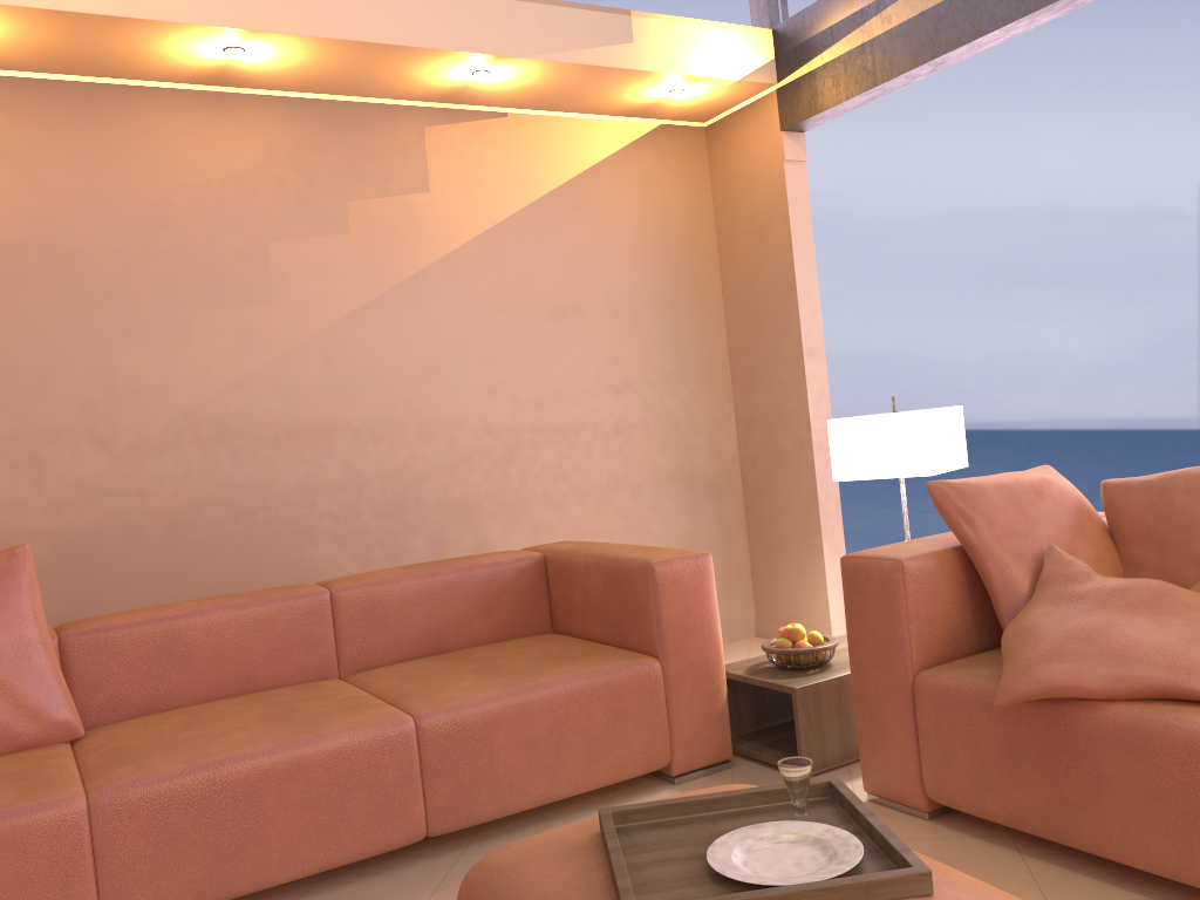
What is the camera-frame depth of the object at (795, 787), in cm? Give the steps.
Opposite edges: (805, 756), (797, 814)
Physical size parallel to the image plane: about 10.0 cm
Apparent size = sqrt((805 - 797)^2 + (814 - 756)^2) = 59 px
Focal length: about 1040 px
Distance = focal length * physical size / apparent size = 1040 * 10.0 / 59 = 176.3 cm
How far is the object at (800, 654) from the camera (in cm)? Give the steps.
Opposite edges: (761, 648), (838, 645)
Physical size parallel to the image plane: about 23.7 cm
Apparent size = sqrt((838 - 761)^2 + (648 - 645)^2) = 77 px
Distance = focal length * physical size / apparent size = 1040 * 23.7 / 77 = 320.1 cm
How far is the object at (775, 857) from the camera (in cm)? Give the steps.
Opposite edges: (706, 853), (863, 853)
Physical size parallel to the image plane: about 24.2 cm
Apparent size = 863 - 706 = 157 px
Distance = focal length * physical size / apparent size = 1040 * 24.2 / 157 = 160.3 cm
